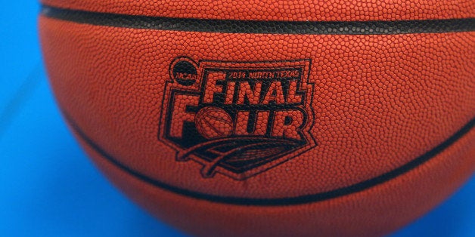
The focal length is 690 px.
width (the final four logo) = 3.0 inches
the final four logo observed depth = 13.6 inches
